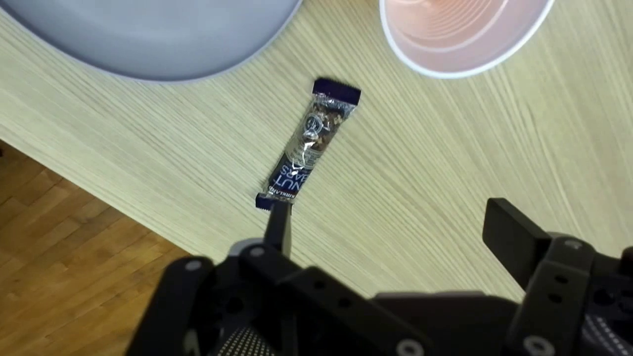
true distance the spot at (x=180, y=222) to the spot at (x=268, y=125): 16.9 centimeters.
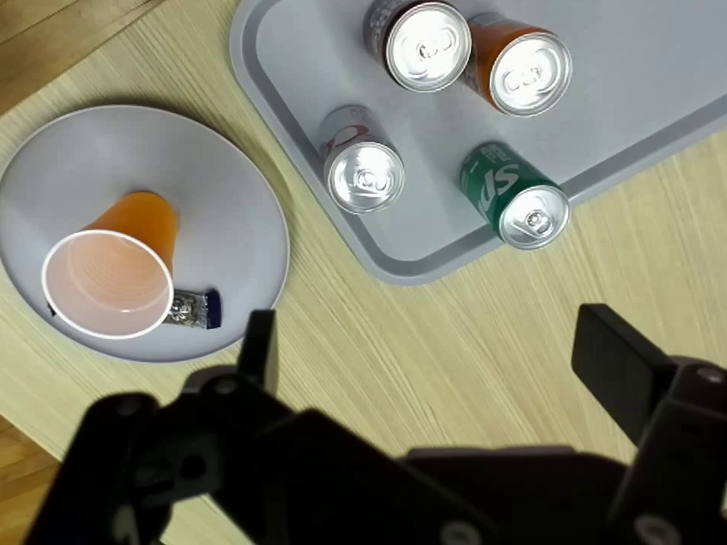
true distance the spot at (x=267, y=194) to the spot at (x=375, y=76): 13.7 centimeters.
